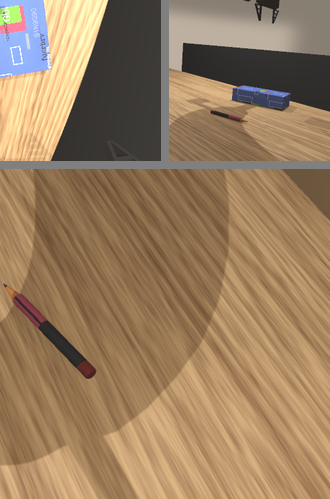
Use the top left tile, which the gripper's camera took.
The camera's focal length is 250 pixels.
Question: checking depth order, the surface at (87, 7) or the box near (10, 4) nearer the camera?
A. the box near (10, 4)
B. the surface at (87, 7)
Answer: A. the box near (10, 4)

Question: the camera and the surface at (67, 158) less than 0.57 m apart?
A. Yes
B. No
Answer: B. No

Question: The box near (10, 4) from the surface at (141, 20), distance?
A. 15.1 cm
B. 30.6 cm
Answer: B. 30.6 cm

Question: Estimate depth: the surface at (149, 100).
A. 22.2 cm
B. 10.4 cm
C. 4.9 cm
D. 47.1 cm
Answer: D. 47.1 cm

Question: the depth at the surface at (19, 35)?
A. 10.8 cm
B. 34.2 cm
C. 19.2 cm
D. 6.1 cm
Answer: B. 34.2 cm

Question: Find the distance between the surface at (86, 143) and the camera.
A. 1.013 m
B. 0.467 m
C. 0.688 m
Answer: C. 0.688 m

